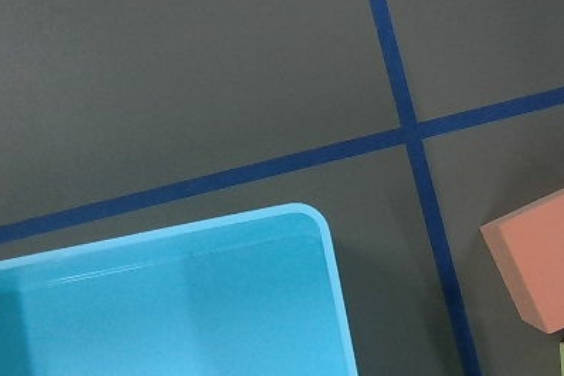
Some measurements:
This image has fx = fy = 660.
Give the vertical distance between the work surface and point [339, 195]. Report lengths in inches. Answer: 0.0 in.
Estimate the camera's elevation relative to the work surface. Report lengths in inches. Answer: 15.4 in.
